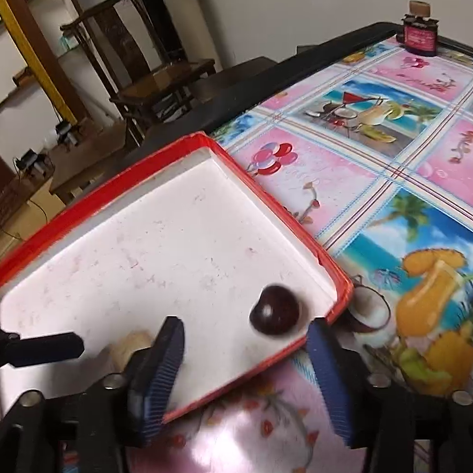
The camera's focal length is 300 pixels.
Operator: Is the width of the dark purple fruit at (275, 315) over 0.5 in?
(A) No
(B) Yes
Robot: B
Operator: Judging by the image, which way, down or up, should the dark purple fruit at (275, 315) go to reach the red-rimmed white tray at (181, 236)?
(A) up
(B) down
Robot: A
Operator: In the photo, does the red-rimmed white tray at (181, 236) lie right or left of the dark purple fruit at (275, 315)?
(A) right
(B) left
Robot: B
Operator: The red-rimmed white tray at (181, 236) doesn't move, so does the dark purple fruit at (275, 315) have to travel farther from the camera or closer to the camera to get to it?
(A) farther
(B) closer
Robot: A
